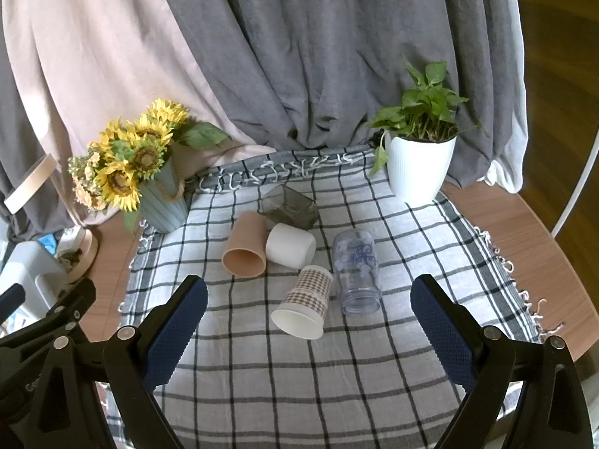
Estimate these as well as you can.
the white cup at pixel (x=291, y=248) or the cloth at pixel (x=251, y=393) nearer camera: The cloth
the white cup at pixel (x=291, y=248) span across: 8 cm
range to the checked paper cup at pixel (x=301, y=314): 31 cm
